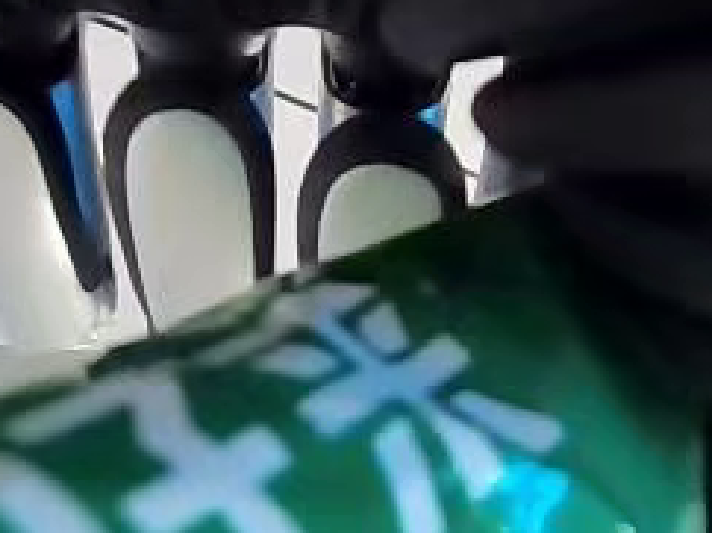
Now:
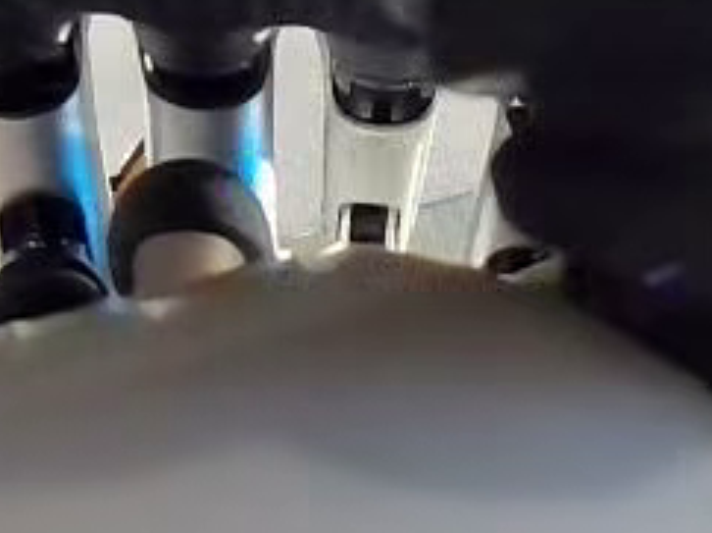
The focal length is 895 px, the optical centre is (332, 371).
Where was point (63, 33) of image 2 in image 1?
on the gripper
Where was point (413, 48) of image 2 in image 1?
on the gripper
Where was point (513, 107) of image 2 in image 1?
on the gripper
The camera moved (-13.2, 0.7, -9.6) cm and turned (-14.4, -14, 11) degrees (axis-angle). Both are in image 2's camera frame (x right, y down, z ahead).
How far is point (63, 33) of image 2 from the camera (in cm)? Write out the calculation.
Match in image 1: it moves with the camera, so can't triangulate
Estimated depth ~ 10.9 cm
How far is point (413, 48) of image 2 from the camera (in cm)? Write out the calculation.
Match in image 1: it moves with the camera, so can't triangulate
Estimated depth ~ 6.0 cm
